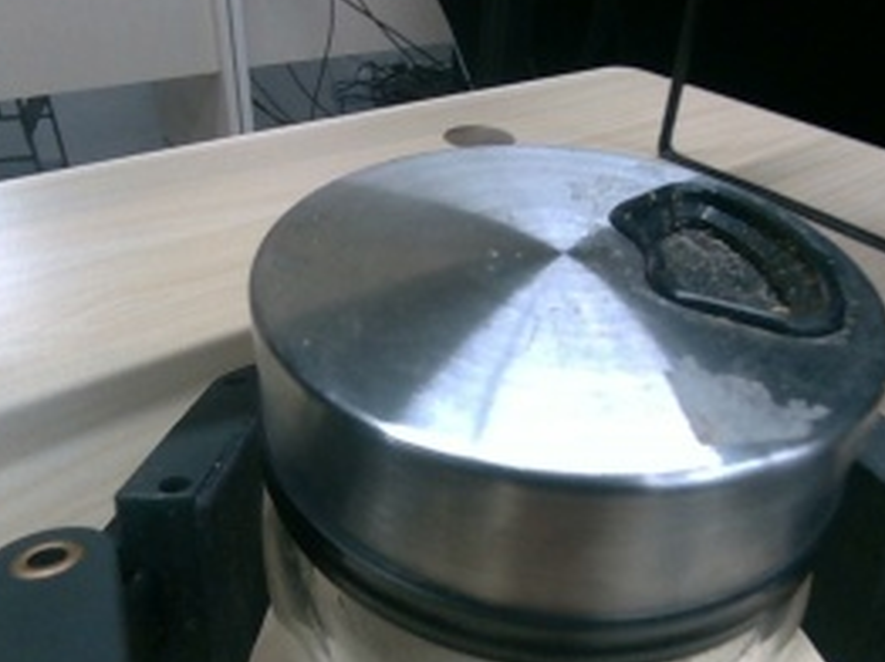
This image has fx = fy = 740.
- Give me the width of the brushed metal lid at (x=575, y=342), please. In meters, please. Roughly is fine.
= 0.05
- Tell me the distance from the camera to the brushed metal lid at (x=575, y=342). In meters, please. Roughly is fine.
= 0.07
